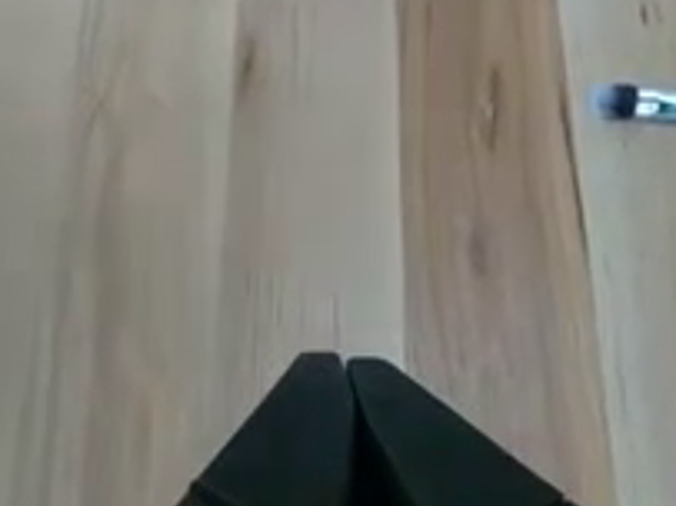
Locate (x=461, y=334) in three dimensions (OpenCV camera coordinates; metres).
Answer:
(0.028, 0.019, 0.254)

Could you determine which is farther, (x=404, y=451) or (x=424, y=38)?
(x=424, y=38)

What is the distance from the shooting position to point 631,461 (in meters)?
0.240

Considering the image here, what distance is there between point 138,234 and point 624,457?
12.5 centimetres

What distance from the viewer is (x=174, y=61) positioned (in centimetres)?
29.2

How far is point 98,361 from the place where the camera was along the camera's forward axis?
9.86 inches

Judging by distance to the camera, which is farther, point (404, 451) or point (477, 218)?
point (477, 218)

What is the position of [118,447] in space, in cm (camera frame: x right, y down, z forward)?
(-5.0, 4.4, 24.1)

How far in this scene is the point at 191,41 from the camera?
295 millimetres

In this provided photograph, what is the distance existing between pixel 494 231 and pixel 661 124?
2.11 inches

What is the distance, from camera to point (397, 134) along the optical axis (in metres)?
0.280

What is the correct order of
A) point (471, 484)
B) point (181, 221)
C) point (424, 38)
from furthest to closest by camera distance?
point (424, 38)
point (181, 221)
point (471, 484)

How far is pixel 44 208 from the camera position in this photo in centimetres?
27.1

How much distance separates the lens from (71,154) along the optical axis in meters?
0.278

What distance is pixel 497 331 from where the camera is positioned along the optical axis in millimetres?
254

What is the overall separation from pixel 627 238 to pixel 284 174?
85mm

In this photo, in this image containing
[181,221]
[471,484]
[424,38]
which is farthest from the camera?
[424,38]

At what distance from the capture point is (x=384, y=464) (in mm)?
83

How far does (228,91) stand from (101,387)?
8.8cm

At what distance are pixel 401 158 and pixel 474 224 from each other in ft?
0.085

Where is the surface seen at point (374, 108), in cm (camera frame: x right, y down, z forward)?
(0.9, -3.8, 28.4)

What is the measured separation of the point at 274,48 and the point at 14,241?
0.088 metres
